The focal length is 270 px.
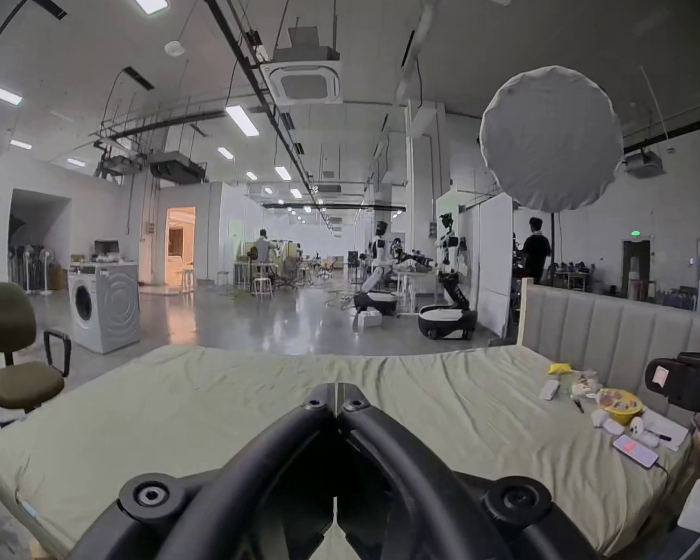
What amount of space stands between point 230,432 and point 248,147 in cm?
853.0

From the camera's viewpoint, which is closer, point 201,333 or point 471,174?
point 201,333

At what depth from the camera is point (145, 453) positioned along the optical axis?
1.398ft

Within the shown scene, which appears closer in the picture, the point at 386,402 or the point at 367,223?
the point at 386,402

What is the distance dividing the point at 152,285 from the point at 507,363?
25.821 feet

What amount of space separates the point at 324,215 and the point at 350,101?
3.354 metres

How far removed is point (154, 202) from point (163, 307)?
14.030ft

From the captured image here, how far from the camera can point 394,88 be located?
17.617ft

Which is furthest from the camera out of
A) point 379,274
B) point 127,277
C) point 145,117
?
point 145,117

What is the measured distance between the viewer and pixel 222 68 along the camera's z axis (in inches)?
164.52

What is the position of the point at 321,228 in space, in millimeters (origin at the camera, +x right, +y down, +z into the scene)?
(-831, -1514, 7734)

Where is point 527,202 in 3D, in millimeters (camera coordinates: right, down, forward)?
(1047, -444, 1305)

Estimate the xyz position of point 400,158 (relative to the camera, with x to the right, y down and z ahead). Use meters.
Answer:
(1.544, -3.605, 7.300)

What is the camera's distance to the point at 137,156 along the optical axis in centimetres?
529.7

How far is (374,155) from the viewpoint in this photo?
7.994 meters

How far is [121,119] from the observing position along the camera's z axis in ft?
15.917

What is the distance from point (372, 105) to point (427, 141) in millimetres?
1782

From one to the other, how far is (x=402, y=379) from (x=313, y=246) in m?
6.978

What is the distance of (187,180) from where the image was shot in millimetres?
6353

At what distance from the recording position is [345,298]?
5.722 meters

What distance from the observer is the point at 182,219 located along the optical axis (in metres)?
6.696

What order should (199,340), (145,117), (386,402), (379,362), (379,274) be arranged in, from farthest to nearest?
(145,117), (379,274), (199,340), (379,362), (386,402)

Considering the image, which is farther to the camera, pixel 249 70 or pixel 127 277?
pixel 249 70
